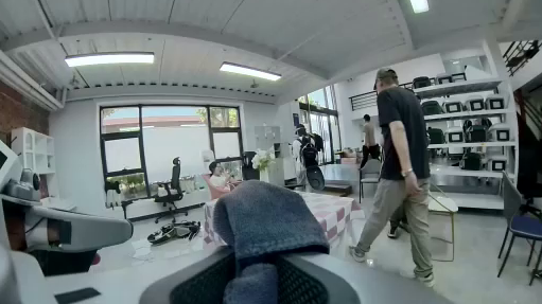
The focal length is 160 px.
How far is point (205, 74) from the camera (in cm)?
305.3
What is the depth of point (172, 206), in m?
3.132
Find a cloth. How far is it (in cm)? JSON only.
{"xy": [252, 251], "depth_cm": 7.9}
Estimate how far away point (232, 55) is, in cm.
250.7
